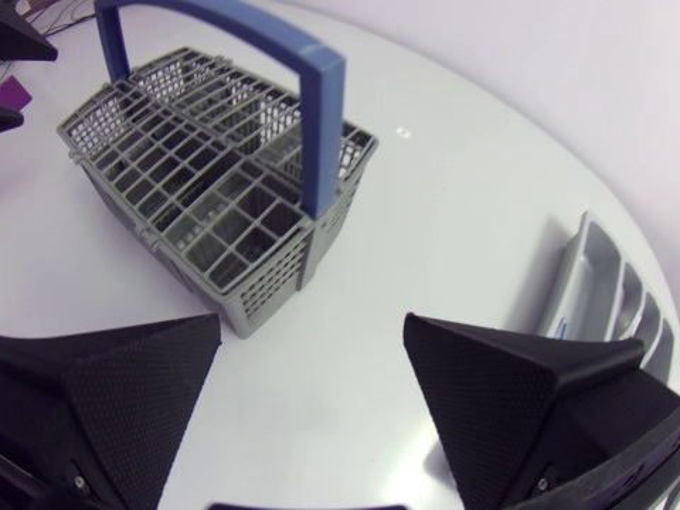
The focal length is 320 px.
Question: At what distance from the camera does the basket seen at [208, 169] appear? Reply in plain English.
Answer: Its depth is about 17.1cm.

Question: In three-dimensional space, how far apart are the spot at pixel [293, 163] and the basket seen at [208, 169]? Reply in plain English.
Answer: Looks like 5.1cm.

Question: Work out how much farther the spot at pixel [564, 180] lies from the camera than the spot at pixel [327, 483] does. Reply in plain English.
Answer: Around 23.1cm deeper.

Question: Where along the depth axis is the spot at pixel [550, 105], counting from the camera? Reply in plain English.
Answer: About 46.8cm from the camera.

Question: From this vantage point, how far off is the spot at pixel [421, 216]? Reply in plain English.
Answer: It's roughly 34.0cm from the lens.

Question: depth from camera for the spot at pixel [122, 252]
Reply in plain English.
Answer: Estimated at 25.8cm.

